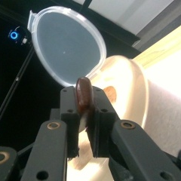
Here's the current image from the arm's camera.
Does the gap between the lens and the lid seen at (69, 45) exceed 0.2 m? Yep
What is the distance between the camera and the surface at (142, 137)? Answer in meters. 0.066 m
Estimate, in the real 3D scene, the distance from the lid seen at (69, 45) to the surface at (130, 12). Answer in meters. 1.764 m
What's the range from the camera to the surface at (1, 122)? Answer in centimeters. 107.5 cm
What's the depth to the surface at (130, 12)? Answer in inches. 70.3 in
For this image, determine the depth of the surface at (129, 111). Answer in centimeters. 16.3 cm
